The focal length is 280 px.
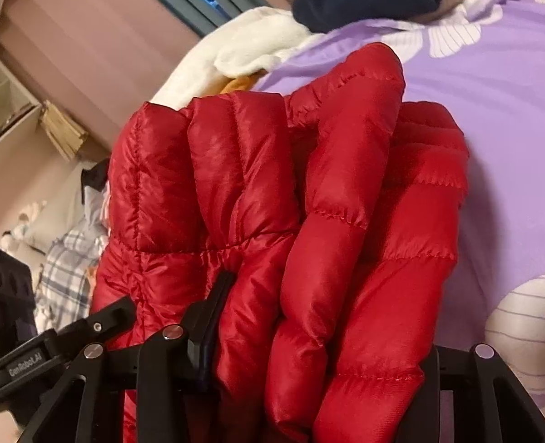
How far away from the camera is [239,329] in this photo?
0.275 feet

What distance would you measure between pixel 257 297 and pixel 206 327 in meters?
0.02

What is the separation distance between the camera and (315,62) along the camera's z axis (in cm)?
41.8

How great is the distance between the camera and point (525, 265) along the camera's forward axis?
9.8 centimetres

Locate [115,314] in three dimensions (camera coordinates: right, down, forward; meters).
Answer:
(-0.083, 0.049, 0.127)

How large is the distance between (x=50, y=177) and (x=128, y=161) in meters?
1.92

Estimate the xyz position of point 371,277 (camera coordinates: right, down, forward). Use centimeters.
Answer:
(3.0, 1.8, 8.2)

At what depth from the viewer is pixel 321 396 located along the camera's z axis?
0.244ft

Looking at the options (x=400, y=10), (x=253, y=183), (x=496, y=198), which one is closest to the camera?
(x=253, y=183)

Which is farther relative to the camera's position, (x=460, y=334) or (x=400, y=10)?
(x=400, y=10)

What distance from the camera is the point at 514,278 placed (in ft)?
0.33

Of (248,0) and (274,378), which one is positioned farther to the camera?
(248,0)

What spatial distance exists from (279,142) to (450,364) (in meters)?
0.10

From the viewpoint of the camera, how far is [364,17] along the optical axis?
35.3cm

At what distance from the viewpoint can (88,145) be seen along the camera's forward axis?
5.116ft

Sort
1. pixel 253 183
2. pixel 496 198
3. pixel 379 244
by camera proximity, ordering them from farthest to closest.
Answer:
pixel 496 198 → pixel 253 183 → pixel 379 244

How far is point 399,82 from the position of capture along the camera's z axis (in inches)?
3.69

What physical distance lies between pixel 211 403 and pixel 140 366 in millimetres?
26

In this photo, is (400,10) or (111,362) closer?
(111,362)

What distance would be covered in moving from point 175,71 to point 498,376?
763mm

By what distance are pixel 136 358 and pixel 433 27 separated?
0.45m

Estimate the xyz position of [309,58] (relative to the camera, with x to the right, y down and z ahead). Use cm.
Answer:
(6.0, -27.7, 41.9)

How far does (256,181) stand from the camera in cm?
10.8
